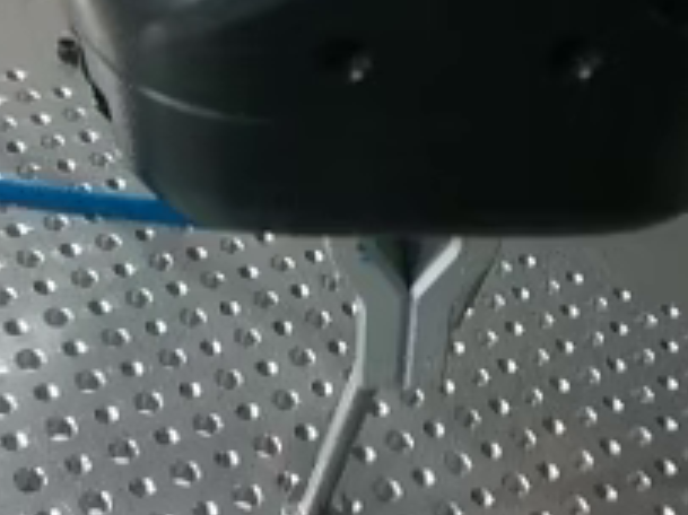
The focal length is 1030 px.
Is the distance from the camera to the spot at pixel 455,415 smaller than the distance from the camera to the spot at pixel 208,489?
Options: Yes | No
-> No
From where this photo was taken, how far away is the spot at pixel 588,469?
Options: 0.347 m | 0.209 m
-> 0.347 m
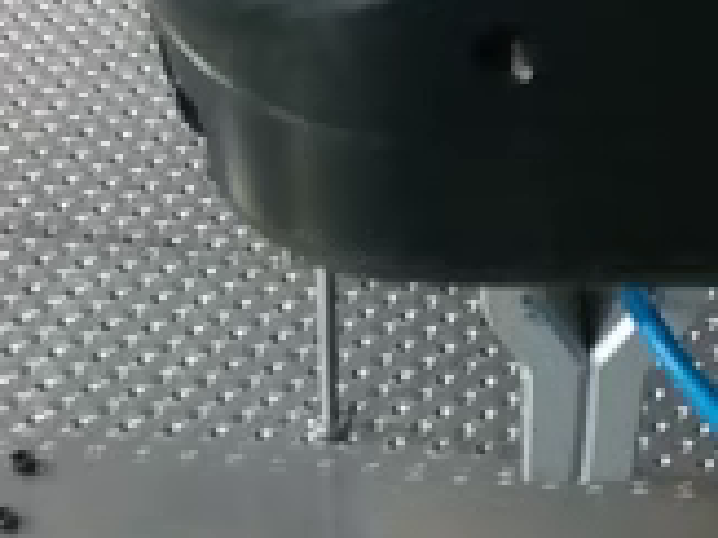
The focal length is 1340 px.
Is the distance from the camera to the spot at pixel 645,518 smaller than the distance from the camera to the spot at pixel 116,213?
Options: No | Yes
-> Yes
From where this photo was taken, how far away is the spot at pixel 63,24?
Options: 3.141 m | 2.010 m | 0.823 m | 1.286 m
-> 0.823 m
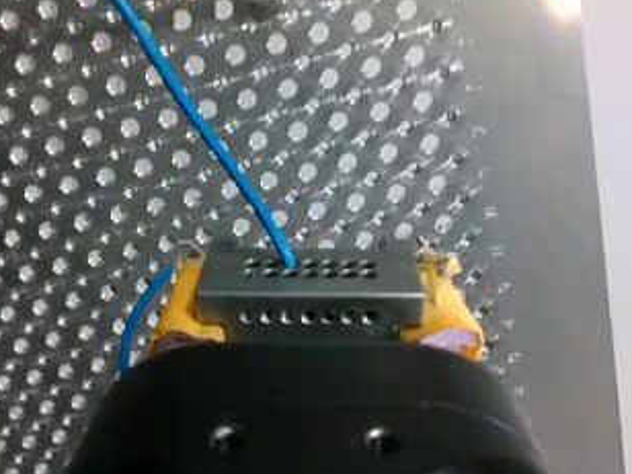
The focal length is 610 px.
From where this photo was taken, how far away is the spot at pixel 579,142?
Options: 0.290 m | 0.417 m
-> 0.290 m
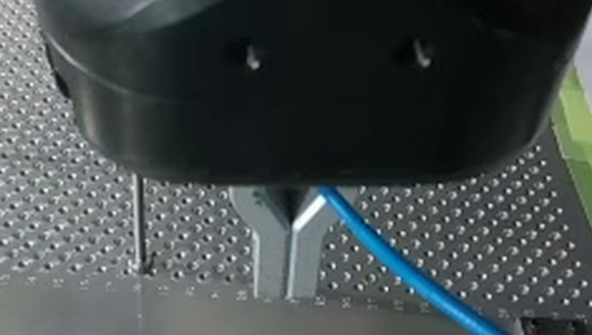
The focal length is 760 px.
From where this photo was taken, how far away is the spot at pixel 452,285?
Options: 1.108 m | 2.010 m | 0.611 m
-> 0.611 m
